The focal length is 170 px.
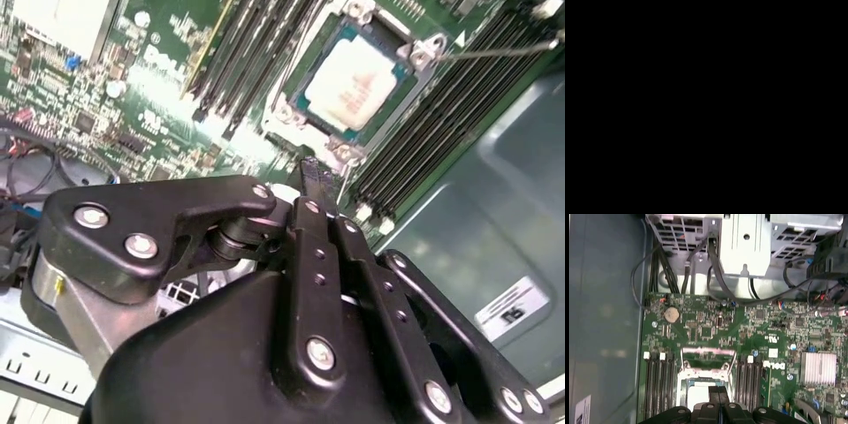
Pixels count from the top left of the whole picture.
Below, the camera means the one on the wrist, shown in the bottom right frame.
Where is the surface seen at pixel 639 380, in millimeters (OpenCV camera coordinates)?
(-94, 82, 236)

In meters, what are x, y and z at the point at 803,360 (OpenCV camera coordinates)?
(0.134, 0.055, 0.239)

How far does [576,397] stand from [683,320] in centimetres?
14.5

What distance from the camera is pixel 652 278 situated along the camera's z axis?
0.252 m

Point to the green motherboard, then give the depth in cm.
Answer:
(708, 328), 24.1 cm

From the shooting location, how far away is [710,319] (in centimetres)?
24.2

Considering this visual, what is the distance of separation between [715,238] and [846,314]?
21.8cm

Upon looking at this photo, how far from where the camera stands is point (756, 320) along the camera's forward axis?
0.801 ft

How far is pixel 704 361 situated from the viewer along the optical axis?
0.240 metres

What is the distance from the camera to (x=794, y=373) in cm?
24.5

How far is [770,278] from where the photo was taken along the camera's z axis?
259 mm

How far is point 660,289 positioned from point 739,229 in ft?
0.466

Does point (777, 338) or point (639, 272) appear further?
point (777, 338)

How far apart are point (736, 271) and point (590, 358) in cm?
14.2

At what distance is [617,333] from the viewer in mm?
173

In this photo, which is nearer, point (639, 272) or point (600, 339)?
point (600, 339)

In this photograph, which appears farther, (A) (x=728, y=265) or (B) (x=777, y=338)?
(B) (x=777, y=338)

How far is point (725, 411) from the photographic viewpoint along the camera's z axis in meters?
0.102
